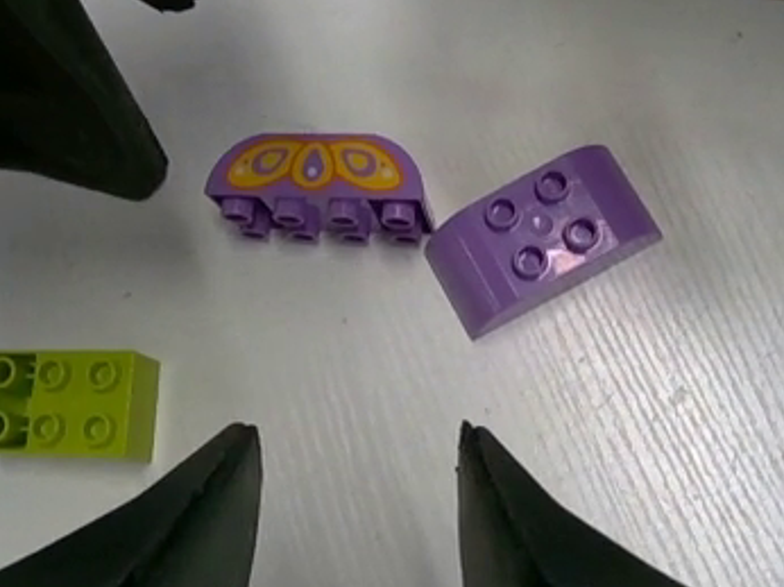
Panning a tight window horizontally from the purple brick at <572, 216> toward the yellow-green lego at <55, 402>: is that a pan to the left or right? left
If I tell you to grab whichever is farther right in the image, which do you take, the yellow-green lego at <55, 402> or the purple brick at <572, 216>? the purple brick
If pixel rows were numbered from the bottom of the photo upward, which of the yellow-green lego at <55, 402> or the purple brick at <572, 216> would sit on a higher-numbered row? the purple brick
